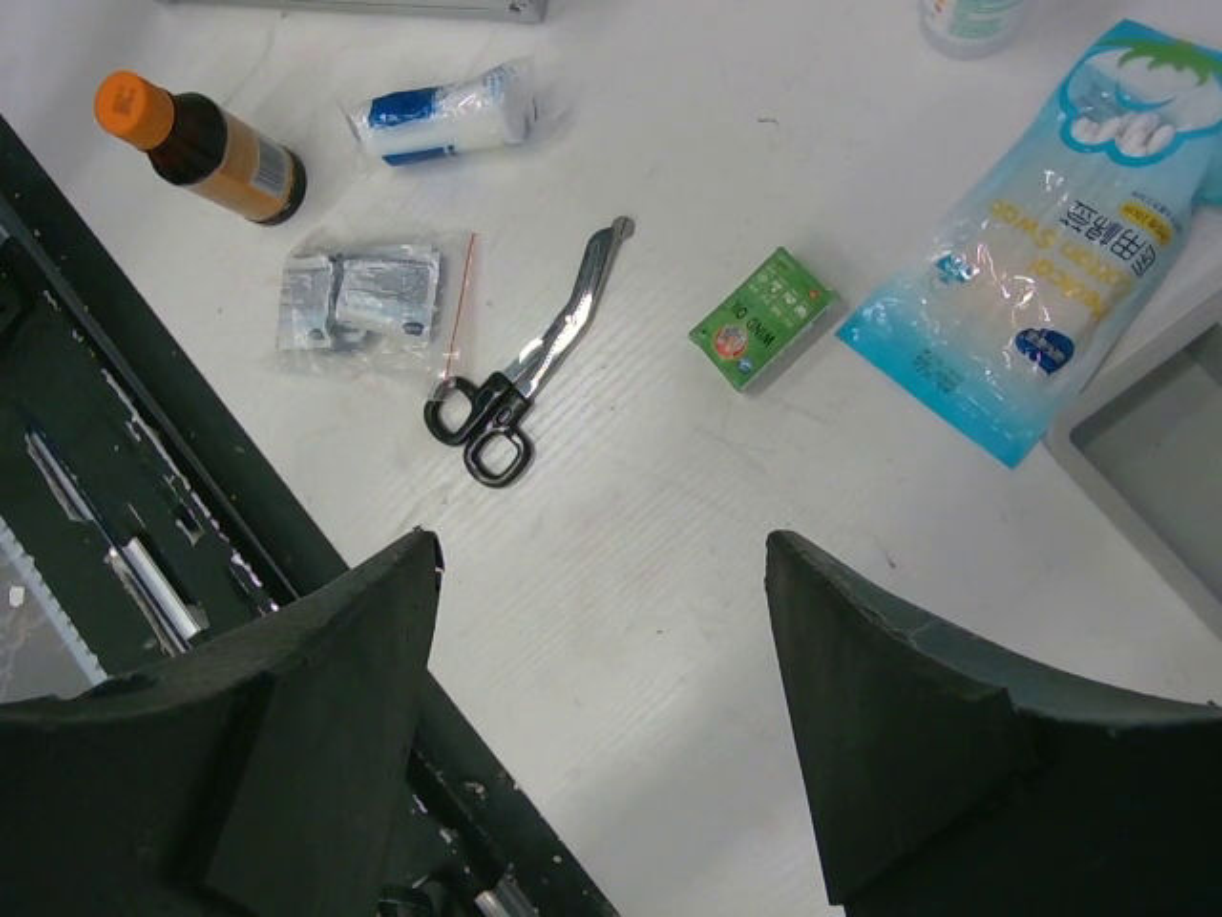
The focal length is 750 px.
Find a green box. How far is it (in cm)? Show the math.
Position in the image: (783, 297)
Edge pixels: (714, 363), (808, 274)
Size in pixels = √((808 − 714)² + (363 − 274)²) = 129 px
Real size ≈ 5.5 cm
Depth = focal length × real size / size in pixels = 750 × 5.5 / 129 = 32.0 cm
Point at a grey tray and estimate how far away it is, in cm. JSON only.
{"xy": [1138, 440], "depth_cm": 30.0}
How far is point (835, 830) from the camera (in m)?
0.106
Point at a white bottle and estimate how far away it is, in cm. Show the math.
Position in the image: (961, 27)
Edge pixels: (923, 29), (1018, 29)
Size in pixels = 1018 − 923 = 95 px
Real size ≈ 3.7 cm
Depth = focal length × real size / size in pixels = 750 × 3.7 / 95 = 29.2 cm
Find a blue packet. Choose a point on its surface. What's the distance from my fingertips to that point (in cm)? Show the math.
Where the fingertips would meet: pixel (601, 545), depth ≈ 14.9 cm
Blue packet: pixel (1045, 262), depth ≈ 30.0 cm
Ahead = object depth − fingertip depth = 30.0 − 14.9 = 15.1 cm
Right of the fingertips ≈ 17.9 cm
Down from the fingertips ≈ -9.7 cm
Distance = √(ahead² + right² + down²) = √(15.1² + 17.9² + (-9.7)²) = 25.3 cm
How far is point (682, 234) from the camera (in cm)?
35.4
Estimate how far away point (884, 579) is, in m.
0.325
